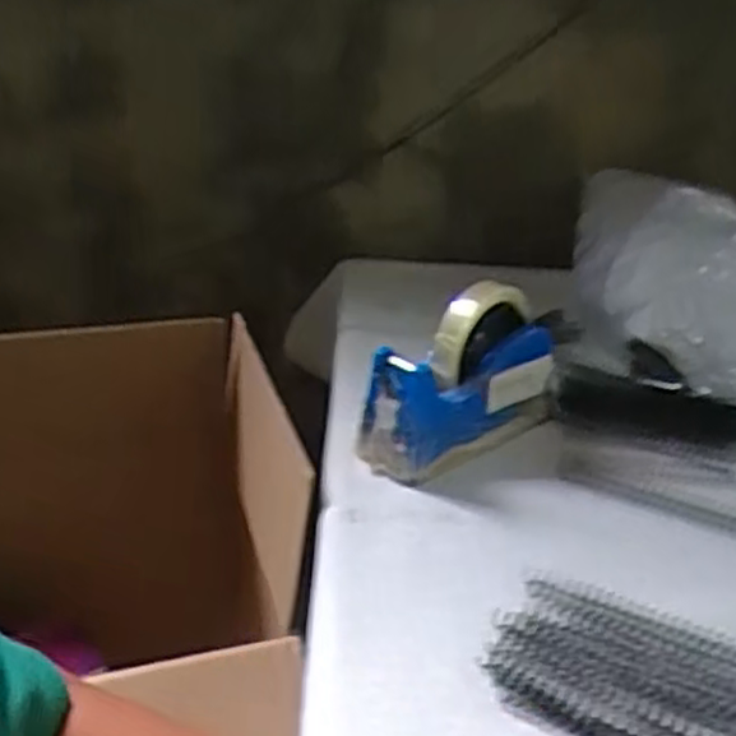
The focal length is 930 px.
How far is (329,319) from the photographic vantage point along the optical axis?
3.788 feet

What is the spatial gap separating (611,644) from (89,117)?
0.80m

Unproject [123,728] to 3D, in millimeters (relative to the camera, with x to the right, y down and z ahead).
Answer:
(-93, 137, 348)

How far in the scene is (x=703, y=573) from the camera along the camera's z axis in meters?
0.60

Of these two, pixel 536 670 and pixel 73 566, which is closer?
pixel 536 670

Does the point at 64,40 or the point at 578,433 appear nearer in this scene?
the point at 578,433

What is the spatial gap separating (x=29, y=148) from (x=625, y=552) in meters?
0.80

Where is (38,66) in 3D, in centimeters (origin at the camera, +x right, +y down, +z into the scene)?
(-35.2, -32.2, 99.9)

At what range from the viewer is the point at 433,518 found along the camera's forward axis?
0.62m

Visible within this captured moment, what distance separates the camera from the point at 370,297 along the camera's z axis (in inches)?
44.24

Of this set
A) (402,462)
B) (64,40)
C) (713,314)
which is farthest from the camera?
(64,40)

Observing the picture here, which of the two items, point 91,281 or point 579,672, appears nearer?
point 579,672

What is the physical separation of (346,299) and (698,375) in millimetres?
493

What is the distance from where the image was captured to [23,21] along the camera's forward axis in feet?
3.20

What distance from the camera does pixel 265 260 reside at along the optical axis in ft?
3.77

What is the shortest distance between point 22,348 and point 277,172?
0.43 m

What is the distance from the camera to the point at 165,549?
2.440 ft

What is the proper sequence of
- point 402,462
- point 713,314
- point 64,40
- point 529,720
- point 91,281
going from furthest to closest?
point 91,281 > point 64,40 > point 713,314 > point 402,462 > point 529,720

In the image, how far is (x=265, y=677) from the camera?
658mm

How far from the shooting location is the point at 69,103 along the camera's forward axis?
101.7 cm

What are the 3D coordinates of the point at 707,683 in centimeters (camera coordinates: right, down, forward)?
(18.4, 17.1, 49.8)

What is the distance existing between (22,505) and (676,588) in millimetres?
506

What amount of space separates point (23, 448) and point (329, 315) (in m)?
0.47
